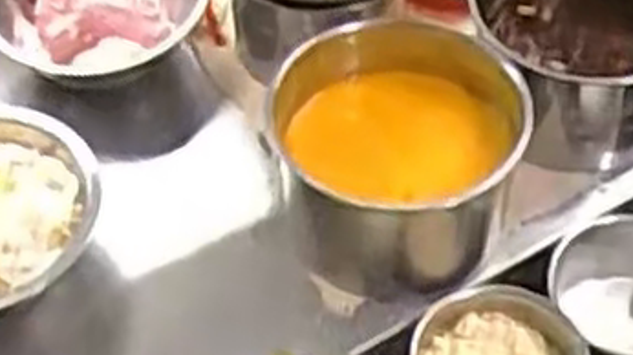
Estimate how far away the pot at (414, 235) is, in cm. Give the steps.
Edge pixels: (391, 16), (391, 301)
Actual span ≈ 20.1 cm
Span in pixels = 301 - 16 = 285 px
Focal length ≈ 1320 px
Distance = focal length * actual span / span in pixels = 1320 * 20.1 / 285 = 93.1 cm
